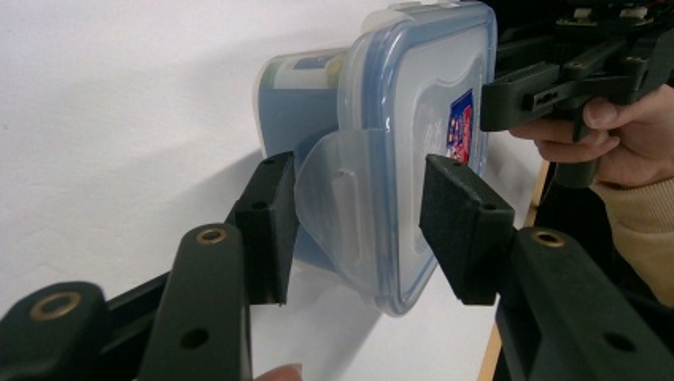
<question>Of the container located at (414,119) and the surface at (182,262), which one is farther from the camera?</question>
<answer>The container located at (414,119)</answer>
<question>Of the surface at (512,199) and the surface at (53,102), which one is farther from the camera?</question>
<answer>The surface at (512,199)</answer>
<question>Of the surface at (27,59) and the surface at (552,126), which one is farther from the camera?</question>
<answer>The surface at (552,126)</answer>
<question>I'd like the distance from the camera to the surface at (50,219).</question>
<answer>0.101 m</answer>
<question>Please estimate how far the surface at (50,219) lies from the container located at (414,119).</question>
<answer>0.116 m</answer>
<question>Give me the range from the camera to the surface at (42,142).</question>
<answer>0.107 m</answer>
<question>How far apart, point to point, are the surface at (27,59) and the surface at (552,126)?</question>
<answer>0.261 m</answer>
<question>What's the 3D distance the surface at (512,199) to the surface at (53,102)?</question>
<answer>0.301 m</answer>
